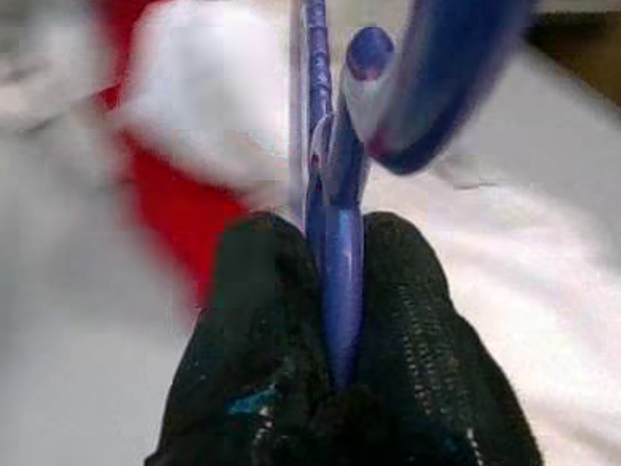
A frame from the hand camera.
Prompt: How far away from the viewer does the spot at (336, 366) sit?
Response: Its depth is about 0.07 m.

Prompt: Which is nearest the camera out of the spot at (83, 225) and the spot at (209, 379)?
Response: The spot at (209, 379), it seems.

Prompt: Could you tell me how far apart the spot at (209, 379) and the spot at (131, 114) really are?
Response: Somewhere around 0.33 m.

